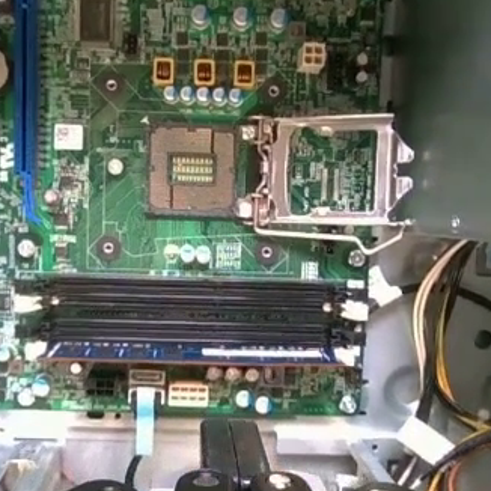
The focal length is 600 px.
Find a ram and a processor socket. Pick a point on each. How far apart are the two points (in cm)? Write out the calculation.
Ram: pixel (195, 353), depth: about 27.2 cm
Processor socket: pixel (195, 173), depth: about 27.9 cm
Difference in the image plane: about 8.3 cm
Depth difference = 27.9 - 27.2 = 0.7 cm
Distance = sqrt(difference in the image plane^2 + depth difference^2) = sqrt(8.3^2 + 0.7^2) = 8.3 cm
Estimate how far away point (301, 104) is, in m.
0.277
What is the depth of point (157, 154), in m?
0.278
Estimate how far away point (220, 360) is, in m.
0.264
